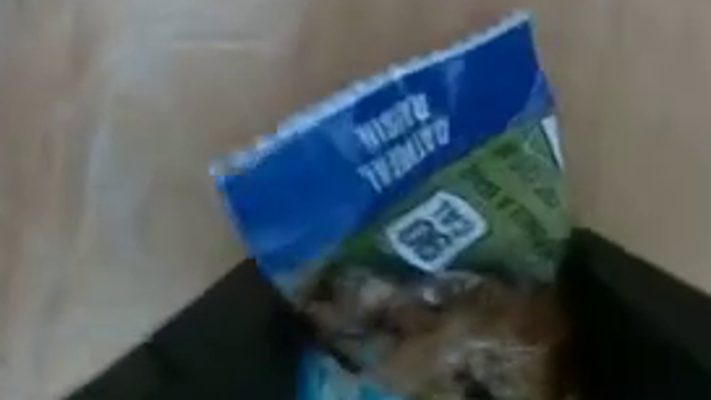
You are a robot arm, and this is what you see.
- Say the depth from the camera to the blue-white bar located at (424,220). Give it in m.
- 0.082m
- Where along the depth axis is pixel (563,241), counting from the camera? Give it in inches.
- 3.4in
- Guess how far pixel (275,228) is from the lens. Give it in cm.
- 8.0cm
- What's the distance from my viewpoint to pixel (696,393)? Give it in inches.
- 2.9in
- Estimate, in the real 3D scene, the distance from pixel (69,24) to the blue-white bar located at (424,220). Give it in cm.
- 3.8cm
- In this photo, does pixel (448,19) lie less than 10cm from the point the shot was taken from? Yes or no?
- yes
